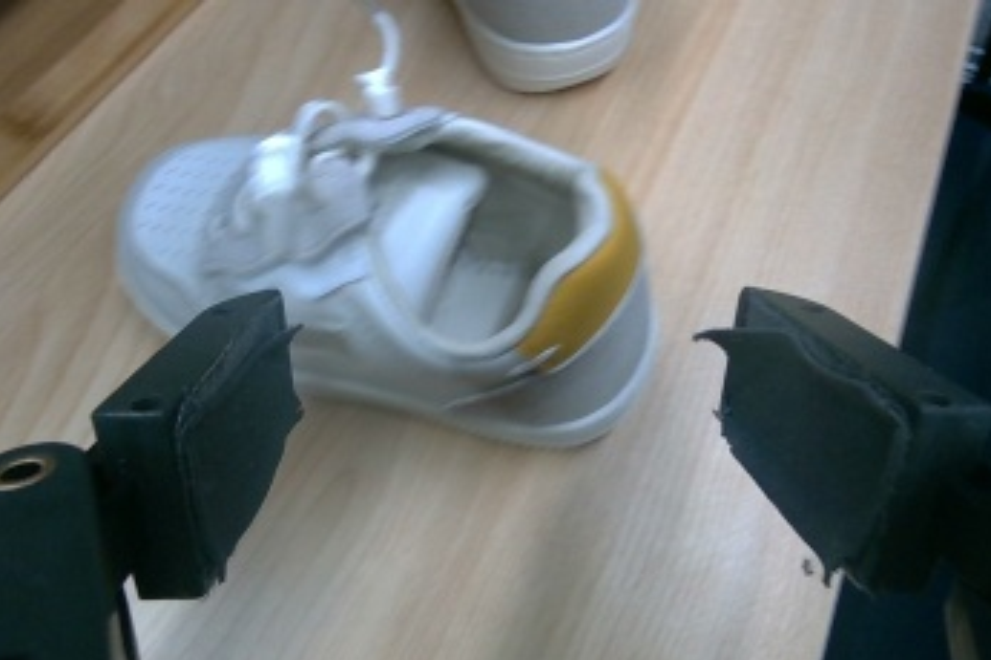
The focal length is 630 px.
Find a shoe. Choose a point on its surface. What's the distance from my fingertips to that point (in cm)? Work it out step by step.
Where the fingertips would meet: pixel (521, 386), depth ≈ 11.4 cm
Shoe: pixel (550, 44), depth ≈ 21.2 cm
Ahead = object depth - fingertip depth = 21.2 - 11.4 = 9.8 cm
Right of the fingertips ≈ 1.8 cm
Down from the fingertips ≈ -11.0 cm
Total distance = √(ahead² + right² + down²) = √(9.8² + 1.8² + (-11.0)²) = 14.8 cm
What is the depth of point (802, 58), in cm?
23.2
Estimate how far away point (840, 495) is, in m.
0.080
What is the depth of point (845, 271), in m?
0.193
